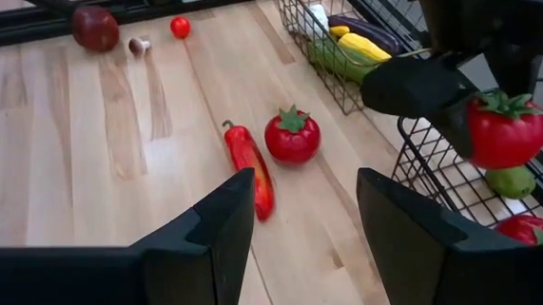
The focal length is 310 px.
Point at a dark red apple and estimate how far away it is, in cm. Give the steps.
Pixel: (94, 28)
Opposite edges: (95, 6), (95, 50)
Size in the image = 50 - 6 = 44 px
True size ≈ 6.9 cm
Depth = focal length * true size / size in the image = 310 * 6.9 / 44 = 48.6 cm
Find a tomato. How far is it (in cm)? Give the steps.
Pixel: (291, 129)
Opposite edges: (272, 119), (313, 156)
Size in the image = sqrt((313 - 272)^2 + (156 - 119)^2) = 55 px
True size ≈ 6.6 cm
Depth = focal length * true size / size in the image = 310 * 6.6 / 55 = 37.2 cm
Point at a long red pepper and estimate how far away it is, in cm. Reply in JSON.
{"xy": [246, 158], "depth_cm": 37.0}
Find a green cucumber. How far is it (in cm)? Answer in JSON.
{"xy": [325, 54], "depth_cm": 48.9}
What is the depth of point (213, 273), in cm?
6.1
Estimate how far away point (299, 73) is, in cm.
51.0
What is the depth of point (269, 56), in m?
0.530
